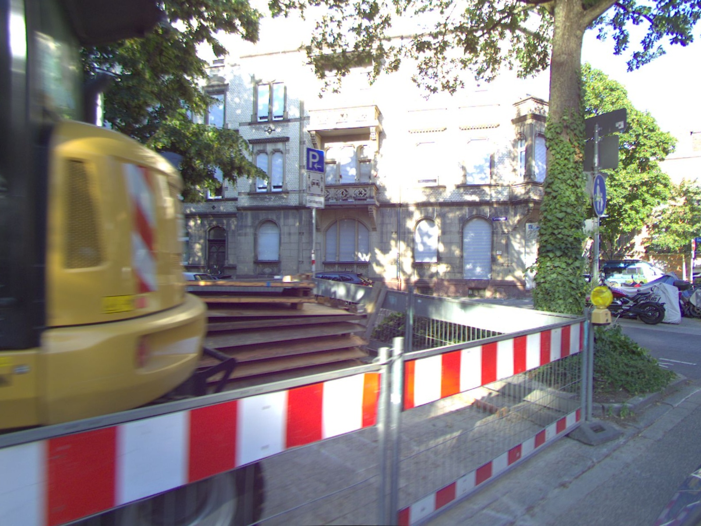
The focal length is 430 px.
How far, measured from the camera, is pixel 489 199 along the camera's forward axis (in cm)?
2041

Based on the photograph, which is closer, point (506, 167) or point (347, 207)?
point (506, 167)

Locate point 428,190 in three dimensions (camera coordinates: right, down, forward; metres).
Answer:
(3.87, -3.43, 21.31)

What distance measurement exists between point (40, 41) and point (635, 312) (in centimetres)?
1459

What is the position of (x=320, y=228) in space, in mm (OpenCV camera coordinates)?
(-1539, -1717, 22616)

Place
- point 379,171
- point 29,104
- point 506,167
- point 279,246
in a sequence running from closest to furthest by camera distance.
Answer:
point 29,104 < point 506,167 < point 379,171 < point 279,246

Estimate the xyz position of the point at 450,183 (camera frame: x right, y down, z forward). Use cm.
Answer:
(489, -371, 2103)

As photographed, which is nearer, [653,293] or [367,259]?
[653,293]

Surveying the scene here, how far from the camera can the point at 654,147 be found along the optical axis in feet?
86.6

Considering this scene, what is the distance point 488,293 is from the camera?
67.5 ft

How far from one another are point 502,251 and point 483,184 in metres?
3.19

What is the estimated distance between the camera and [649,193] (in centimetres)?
2837

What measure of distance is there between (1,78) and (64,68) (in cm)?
37

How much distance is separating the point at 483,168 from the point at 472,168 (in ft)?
1.71

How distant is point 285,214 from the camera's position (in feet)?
76.3

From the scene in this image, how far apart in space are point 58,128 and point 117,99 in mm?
798

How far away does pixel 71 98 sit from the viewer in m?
1.76

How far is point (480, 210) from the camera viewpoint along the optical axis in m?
20.7

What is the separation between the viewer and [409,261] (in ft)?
70.7

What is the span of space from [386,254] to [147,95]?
1987 cm

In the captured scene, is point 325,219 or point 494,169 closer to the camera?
point 494,169

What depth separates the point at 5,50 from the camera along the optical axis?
1385 millimetres

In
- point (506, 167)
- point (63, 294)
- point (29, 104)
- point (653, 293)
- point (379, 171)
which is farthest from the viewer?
point (379, 171)
